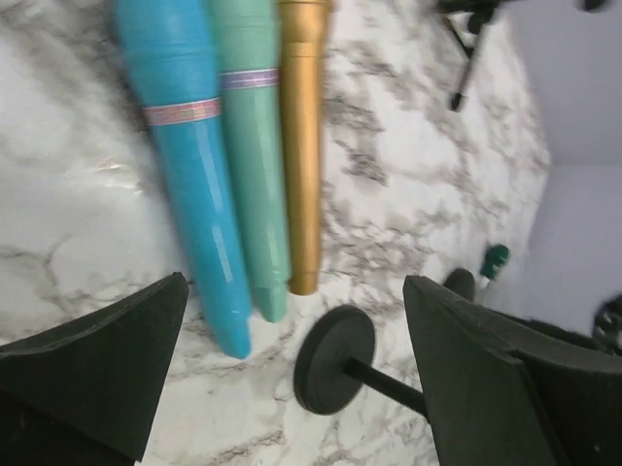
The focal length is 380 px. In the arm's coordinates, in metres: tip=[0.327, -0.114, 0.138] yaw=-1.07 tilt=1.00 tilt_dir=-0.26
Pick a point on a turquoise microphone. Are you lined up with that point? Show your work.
Turquoise microphone: at (165, 34)
Where the gripper would land if lowered straight down: (158, 239)
Gap right in the picture ≈ -0.007 m
Gap up in the picture ≈ 0.104 m
Picture right, in the arm's axes = (cos(yaw), sin(yaw)) = (cos(-1.07), sin(-1.07)) = (0.480, -0.877)
Picture up, in the arm's axes = (-sin(yaw), cos(yaw)) = (0.877, 0.480)
Move = gap right × picture right + gap up × picture up = -0.007 × (0.480, -0.877) + 0.104 × (0.877, 0.480) = (0.088, 0.056) m
Goal = tip + move = (0.327, -0.114) + (0.088, 0.056) = (0.415, -0.058) m
Distance to move = √(0.088² + 0.056²) = 0.104 m
Lined up (within 0.02 m)? 0.104 ≥ 0.02, so no
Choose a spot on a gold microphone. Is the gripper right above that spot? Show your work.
Gold microphone: at (303, 16)
Where the gripper would land if lowered straight down: (158, 239)
Gap right in the picture ≈ 0.081 m
Gap up in the picture ≈ 0.131 m
Picture right, in the arm's axes = (cos(yaw), sin(yaw)) = (cos(-1.07), sin(-1.07)) = (0.480, -0.877)
Picture up, in the arm's axes = (-sin(yaw), cos(yaw)) = (0.877, 0.480)
Move = gap right × picture right + gap up × picture up = 0.081 × (0.480, -0.877) + 0.131 × (0.877, 0.480) = (0.154, -0.008) m
Goal = tip + move = (0.327, -0.114) + (0.154, -0.008) = (0.481, -0.122) m
Distance to move = √(0.154² + (-0.008)²) = 0.154 m
Lined up (within 0.02 m)? 0.154 ≥ 0.02, so no
